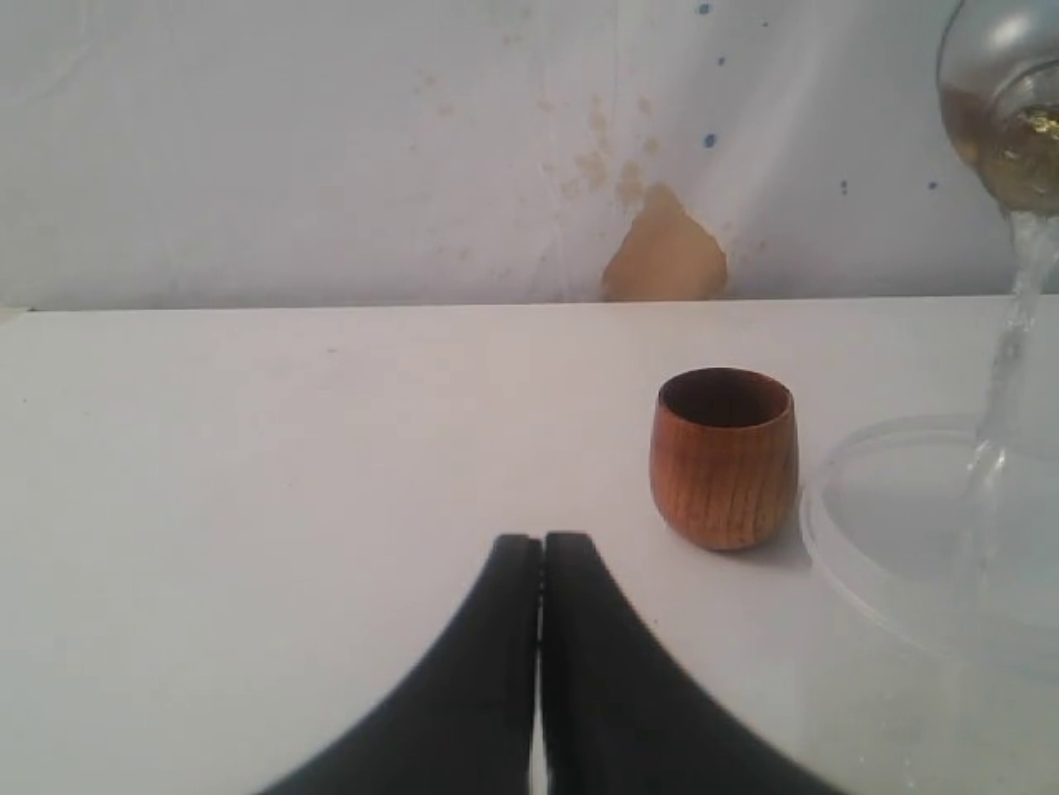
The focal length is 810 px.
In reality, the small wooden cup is 7.0 cm wide.
